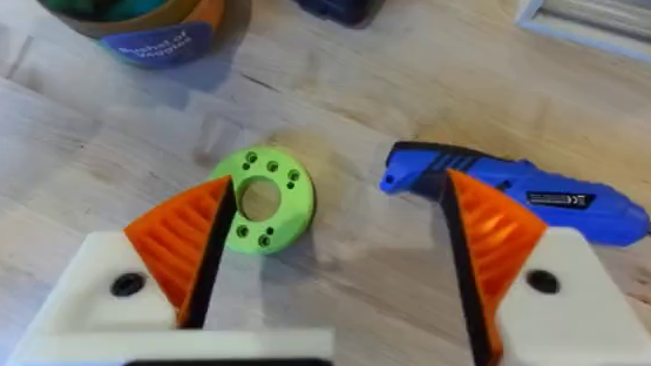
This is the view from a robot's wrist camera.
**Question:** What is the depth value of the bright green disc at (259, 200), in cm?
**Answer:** Its depth is about 36.3 centimeters.

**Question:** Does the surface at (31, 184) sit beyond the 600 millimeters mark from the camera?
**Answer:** no

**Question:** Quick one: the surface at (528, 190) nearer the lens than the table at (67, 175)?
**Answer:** yes

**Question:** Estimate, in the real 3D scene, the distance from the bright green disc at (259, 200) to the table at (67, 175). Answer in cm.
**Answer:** The distance is about 17.1 centimeters.

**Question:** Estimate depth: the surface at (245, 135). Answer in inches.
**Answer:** That's 14.9 inches.

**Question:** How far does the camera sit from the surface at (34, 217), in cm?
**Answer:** Close to 36.9 centimeters.

